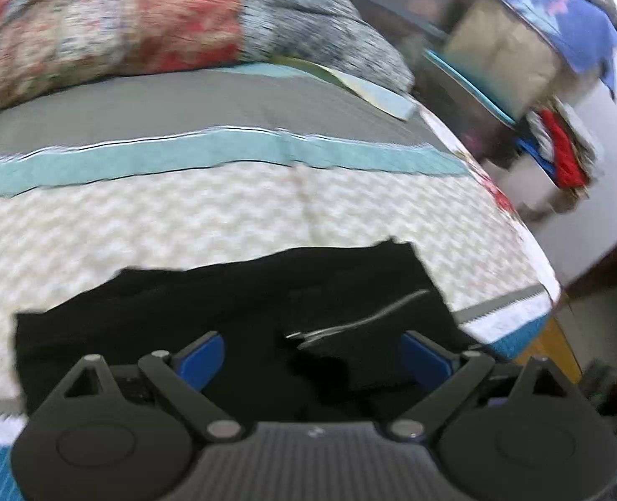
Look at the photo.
Q1. Quick one: depth of the metal zipper at (x=362, y=321) in centimetres? Digits only.
A1. 29.1

Q2. At what distance from the camera does the black pants at (x=233, y=306) appear in centimetres? Digits only.
A2. 27.1

Q3. If I'm looking through this camera, how far away is the surface at (x=82, y=225) in centimetres? Digits only.
A3. 29.2

Q4. How far does the camera sit from the surface at (x=203, y=212) in centimetres? Digits only.
A4. 35.5

